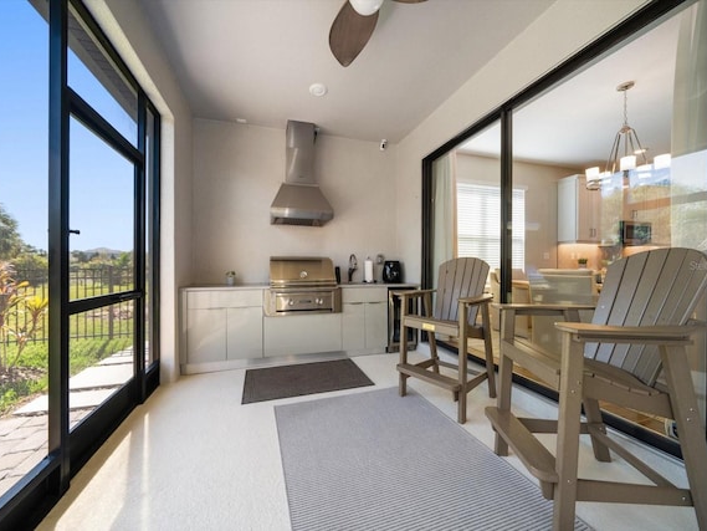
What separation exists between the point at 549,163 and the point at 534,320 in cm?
197

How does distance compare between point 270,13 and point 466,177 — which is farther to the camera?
point 466,177

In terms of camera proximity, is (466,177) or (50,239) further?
(466,177)

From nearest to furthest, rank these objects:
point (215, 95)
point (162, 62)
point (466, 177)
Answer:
point (162, 62) → point (215, 95) → point (466, 177)

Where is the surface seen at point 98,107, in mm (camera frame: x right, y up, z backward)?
(-1500, 923, -1450)

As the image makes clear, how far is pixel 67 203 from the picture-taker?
1.16m

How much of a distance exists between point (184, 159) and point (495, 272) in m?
3.30

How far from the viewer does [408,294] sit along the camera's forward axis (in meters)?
2.27

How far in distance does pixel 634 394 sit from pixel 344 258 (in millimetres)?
2906

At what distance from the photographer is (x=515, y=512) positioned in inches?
45.4

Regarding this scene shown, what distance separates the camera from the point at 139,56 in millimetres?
1609

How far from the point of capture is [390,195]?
3.88 m

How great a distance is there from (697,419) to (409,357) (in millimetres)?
2256

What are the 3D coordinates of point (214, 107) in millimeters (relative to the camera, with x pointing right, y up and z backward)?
(-1542, 1726, -2789)

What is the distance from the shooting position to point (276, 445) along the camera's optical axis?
1.52m

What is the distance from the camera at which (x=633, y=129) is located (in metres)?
2.11

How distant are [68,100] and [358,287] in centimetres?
263

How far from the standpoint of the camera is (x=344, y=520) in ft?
3.51

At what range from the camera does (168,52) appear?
6.65ft

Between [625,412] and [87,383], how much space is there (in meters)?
3.32

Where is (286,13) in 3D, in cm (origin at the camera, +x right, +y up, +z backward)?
(-46, 169, -174)

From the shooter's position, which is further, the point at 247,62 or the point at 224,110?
the point at 224,110

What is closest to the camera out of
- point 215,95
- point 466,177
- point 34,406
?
point 34,406
